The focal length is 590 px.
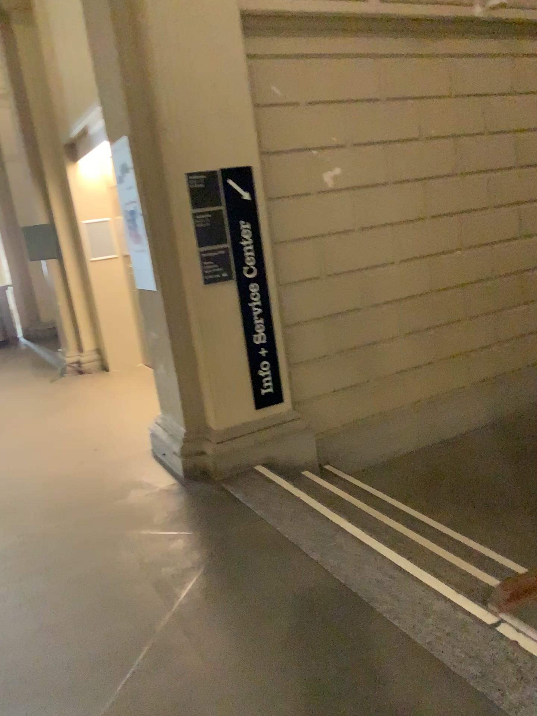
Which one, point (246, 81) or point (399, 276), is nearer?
point (246, 81)

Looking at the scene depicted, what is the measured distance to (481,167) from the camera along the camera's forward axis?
15.6 feet

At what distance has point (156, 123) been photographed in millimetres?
3373

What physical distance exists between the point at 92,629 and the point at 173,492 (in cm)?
118

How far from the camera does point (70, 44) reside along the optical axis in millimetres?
3783

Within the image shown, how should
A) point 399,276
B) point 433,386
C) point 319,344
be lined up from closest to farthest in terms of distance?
point 319,344 → point 399,276 → point 433,386

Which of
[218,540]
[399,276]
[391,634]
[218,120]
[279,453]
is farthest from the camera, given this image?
[399,276]

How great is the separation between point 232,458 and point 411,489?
4.00 feet

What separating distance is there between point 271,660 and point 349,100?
3444mm

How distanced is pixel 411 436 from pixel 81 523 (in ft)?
8.46

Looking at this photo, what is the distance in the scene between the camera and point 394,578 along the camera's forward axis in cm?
239

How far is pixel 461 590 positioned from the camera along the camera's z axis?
230cm

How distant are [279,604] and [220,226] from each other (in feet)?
7.09

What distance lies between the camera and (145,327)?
3.91m

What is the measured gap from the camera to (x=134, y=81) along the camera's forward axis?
11.0 ft

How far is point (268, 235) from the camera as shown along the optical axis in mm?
3873

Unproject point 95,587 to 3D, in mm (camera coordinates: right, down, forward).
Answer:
(-766, 1056, 2645)

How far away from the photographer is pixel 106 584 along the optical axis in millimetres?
2654

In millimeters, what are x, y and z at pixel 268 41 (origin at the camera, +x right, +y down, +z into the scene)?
(8, -1920, 3703)

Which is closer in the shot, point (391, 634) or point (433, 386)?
point (391, 634)

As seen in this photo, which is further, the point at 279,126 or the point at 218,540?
the point at 279,126

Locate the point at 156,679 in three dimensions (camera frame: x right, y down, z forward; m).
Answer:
(-0.38, 1.14, 2.05)

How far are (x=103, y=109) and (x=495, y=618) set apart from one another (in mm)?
3475
